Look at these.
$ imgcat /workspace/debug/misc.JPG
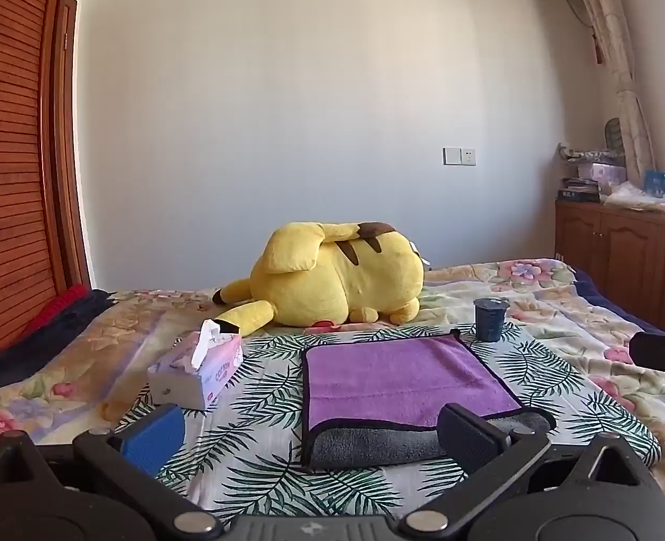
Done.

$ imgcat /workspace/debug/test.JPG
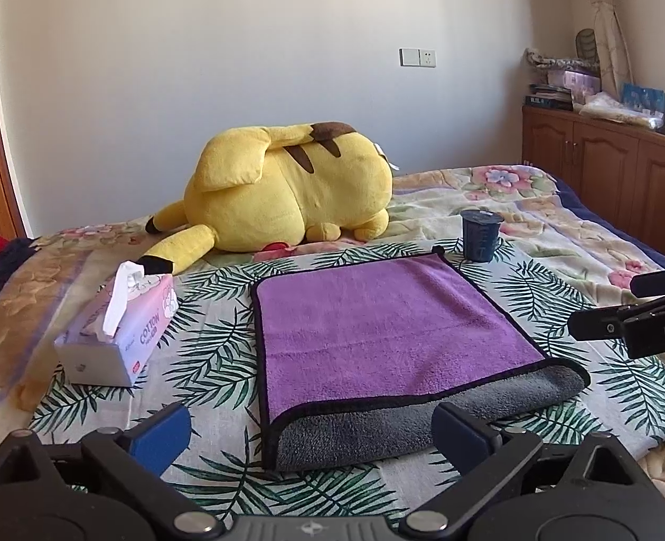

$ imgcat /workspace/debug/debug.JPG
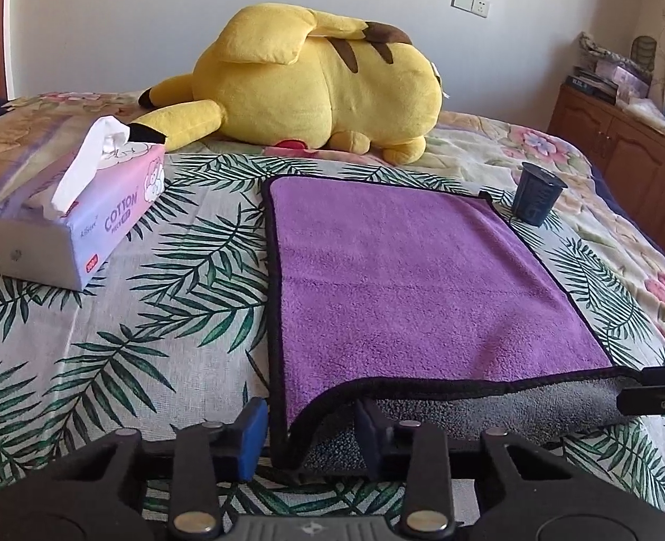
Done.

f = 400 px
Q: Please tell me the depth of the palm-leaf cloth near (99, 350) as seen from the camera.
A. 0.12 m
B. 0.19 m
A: B.
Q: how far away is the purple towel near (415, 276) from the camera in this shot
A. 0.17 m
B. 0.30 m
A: B.
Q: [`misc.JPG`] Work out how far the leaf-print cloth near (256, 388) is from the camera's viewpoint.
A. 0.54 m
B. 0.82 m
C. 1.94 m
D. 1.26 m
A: A.
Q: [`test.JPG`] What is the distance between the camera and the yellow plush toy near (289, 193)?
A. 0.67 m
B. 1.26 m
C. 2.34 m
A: A.
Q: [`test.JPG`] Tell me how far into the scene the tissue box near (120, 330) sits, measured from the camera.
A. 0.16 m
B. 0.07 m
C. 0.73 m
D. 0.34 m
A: D.
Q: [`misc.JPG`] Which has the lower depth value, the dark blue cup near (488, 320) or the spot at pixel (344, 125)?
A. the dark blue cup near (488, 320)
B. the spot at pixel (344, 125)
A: A.
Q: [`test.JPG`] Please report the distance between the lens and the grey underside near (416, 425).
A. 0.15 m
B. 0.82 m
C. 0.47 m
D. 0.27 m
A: D.
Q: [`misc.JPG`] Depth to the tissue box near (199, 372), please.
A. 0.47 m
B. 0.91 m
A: A.
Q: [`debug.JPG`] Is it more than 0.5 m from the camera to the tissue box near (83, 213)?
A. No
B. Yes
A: A.
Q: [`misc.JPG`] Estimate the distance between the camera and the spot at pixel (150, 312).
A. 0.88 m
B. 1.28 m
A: A.
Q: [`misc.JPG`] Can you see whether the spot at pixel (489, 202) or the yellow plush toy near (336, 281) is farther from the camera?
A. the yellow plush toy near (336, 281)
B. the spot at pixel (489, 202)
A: B.
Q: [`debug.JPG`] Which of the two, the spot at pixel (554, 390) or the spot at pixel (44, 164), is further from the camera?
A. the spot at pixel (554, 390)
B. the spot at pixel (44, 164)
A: B.
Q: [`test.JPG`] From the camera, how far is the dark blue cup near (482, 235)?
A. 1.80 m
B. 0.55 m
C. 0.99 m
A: B.
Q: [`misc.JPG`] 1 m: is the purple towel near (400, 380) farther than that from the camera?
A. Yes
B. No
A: B.
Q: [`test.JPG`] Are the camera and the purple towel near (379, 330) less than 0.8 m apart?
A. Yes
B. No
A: A.
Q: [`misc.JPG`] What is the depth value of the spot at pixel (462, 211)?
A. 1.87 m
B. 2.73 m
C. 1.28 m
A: A.
